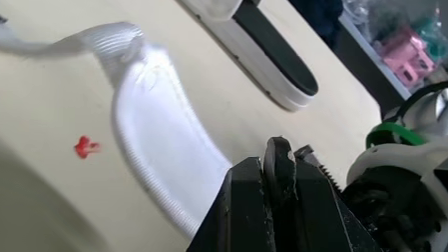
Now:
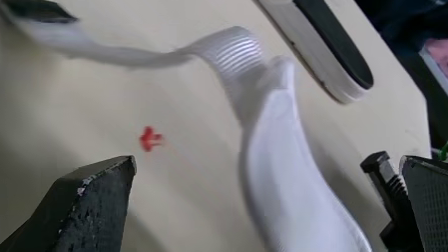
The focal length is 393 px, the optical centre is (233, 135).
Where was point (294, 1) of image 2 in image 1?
[234, 18]
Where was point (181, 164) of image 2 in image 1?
[118, 169]
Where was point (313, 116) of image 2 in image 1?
[259, 123]
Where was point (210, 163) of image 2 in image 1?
hidden
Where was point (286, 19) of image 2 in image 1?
[228, 35]
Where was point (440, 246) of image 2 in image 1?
on the gripper
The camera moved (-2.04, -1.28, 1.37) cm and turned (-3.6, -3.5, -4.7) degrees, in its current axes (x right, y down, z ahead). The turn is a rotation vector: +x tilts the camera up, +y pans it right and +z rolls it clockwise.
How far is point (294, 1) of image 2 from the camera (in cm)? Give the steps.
Match in image 1: (234, 18)
Lens distortion: small
Corrected for the turn = (234, 18) rotated by (3.6, 3.5, 4.7) degrees = (269, -8)
Parallax in x = 269 − 294 = -25 px
Pixels from centre = 269 − 233 = 36 px
Depth = (focal length × move right − pixels from centre × move ahead) ÷ parallax = (393 × (-2.04) − 36 × 1.37) ÷ (-25) = (-801.72 − 49.32) ÷ (-25) = -851.04 ÷ (-25) = 34.0 cm
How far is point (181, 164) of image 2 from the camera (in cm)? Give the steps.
Match in image 1: (118, 169)
Lens distortion: small
Corrected for the turn = (118, 169) rotated by (3.6, 3.5, 4.7) degrees = (143, 136)
Parallax in x = 143 − 181 = -38 px
Pixels from centre = 143 − 233 = -90 px
Depth = (focal length × move right − pixels from centre × move ahead) ÷ parallax = (393 × (-2.04) − (-90) × 1.37) ÷ (-38) = (-801.72 − (-123.3)) ÷ (-38) = -678.42 ÷ (-38) = 17.9 cm
